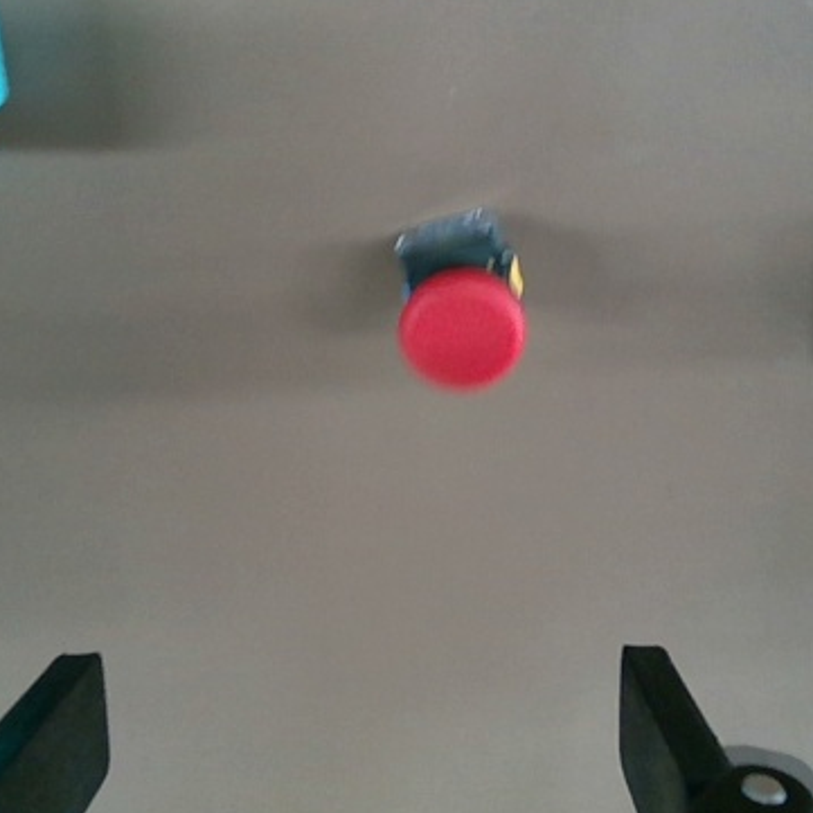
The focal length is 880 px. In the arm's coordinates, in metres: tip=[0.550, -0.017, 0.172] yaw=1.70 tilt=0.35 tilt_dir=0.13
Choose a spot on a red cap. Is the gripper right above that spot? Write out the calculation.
Red cap: pixel (460, 327)
Spot straight below the gripper: (393, 294)
Gap right in the picture ≈ 0.022 m
Gap up in the picture ≈ 0.020 m, after correcting for the viewing angle (in raw pixels, the point is below the landing spot)
Picture right, in the arm's axes = (cos(yaw), sin(yaw)) = (cos(1.70), sin(1.70)) = (-0.129, 0.992)
Picture up, in the arm's axes = (-sin(yaw), cos(yaw)) = (-0.992, -0.129)
Move = gap right × picture right + gap up × picture up = 0.022 × (-0.129, 0.992) + 0.020 × (-0.992, -0.129) = (-0.023, 0.019) m
Target = tip + move = (0.550, -0.017) + (-0.023, 0.019) = (0.527, 0.002) m
Length of the move = √((-0.023)² + 0.019²) = 0.030 m
Lined up (within 0.02 m)? 0.030 ≥ 0.02, so no
